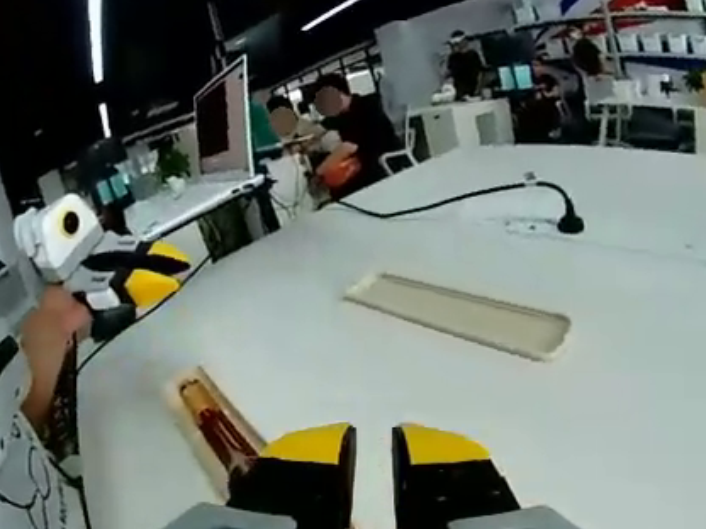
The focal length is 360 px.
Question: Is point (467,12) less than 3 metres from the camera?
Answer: No.

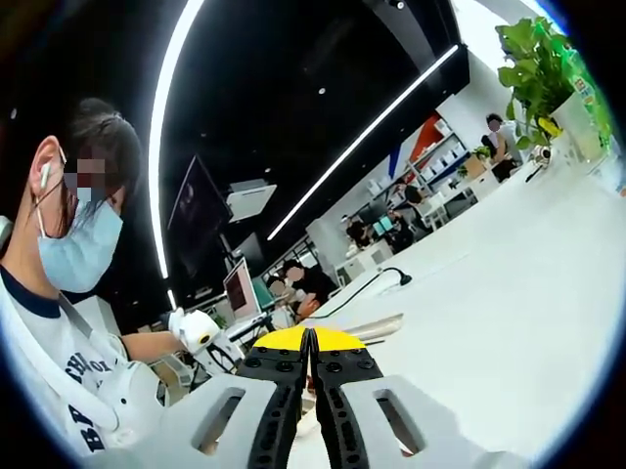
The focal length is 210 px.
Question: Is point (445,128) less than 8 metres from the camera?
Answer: Yes.

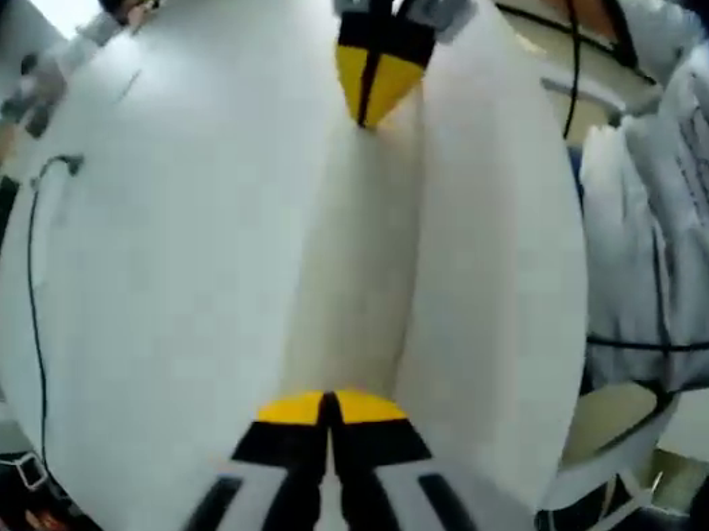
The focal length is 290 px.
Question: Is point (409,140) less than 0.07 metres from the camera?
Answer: No.

